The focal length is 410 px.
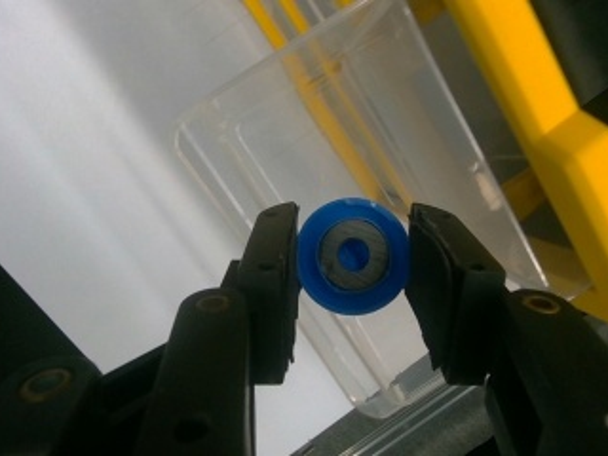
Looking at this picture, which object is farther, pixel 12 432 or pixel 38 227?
pixel 38 227

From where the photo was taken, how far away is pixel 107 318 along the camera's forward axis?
419 mm

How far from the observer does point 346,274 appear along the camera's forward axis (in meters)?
0.09

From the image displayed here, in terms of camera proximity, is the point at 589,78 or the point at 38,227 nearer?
the point at 589,78

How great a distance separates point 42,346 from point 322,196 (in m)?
0.38

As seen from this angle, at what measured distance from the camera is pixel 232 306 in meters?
0.07

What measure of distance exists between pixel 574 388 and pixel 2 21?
47.1 centimetres

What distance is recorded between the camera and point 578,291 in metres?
0.14

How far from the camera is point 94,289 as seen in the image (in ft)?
1.35

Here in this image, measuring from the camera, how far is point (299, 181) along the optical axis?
1.370ft

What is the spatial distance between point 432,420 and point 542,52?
4.270ft

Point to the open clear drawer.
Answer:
(375, 114)

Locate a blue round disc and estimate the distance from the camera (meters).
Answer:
(337,285), 0.089 meters

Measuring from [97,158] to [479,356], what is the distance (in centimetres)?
39.6

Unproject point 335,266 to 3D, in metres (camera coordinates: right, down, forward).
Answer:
(0.007, 0.008, 0.089)

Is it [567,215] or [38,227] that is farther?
[38,227]

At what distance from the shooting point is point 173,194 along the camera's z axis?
406mm

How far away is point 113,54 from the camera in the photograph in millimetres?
377

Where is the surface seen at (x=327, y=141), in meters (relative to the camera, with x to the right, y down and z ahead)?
(0.024, -0.086, 0.413)
